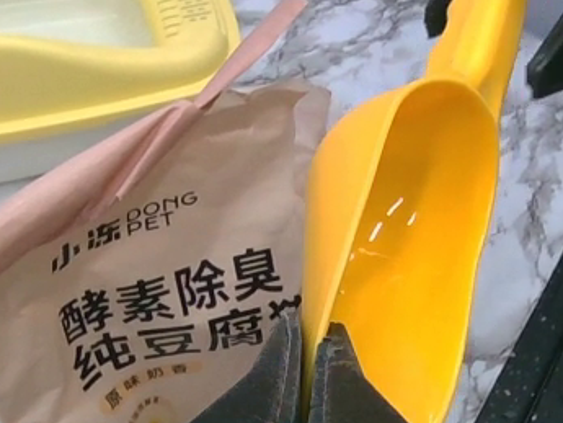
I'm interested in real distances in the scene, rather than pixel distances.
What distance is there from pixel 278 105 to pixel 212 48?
0.291 metres

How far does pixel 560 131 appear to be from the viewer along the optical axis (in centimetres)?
66.2

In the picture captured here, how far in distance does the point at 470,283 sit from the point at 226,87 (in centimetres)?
12.6

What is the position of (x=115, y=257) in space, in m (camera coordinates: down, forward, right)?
(0.020, 0.278, -0.070)

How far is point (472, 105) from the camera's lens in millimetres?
186

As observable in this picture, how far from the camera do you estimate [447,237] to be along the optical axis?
19.0 cm

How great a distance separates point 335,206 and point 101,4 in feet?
2.081

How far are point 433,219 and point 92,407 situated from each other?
7.62 inches

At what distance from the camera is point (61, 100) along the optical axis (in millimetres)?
511

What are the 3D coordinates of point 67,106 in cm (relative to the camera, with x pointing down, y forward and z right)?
(-8.0, 51.6, -16.3)

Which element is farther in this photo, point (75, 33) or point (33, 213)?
point (75, 33)

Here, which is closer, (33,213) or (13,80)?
(33,213)

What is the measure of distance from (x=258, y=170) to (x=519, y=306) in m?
0.333

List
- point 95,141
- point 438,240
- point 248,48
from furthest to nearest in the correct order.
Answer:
point 95,141, point 248,48, point 438,240

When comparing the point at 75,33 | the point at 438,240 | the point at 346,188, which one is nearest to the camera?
the point at 346,188

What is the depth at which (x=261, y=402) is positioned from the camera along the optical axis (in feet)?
0.313

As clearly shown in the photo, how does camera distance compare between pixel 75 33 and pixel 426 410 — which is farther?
pixel 75 33

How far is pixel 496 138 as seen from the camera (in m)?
0.192

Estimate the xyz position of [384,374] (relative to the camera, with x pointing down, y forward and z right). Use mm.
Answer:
(43, 165, 27)

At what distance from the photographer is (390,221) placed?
19.6 centimetres

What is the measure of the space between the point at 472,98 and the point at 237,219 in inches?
5.57

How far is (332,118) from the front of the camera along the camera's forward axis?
65.1 centimetres

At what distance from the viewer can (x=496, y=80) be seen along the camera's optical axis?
19.7cm
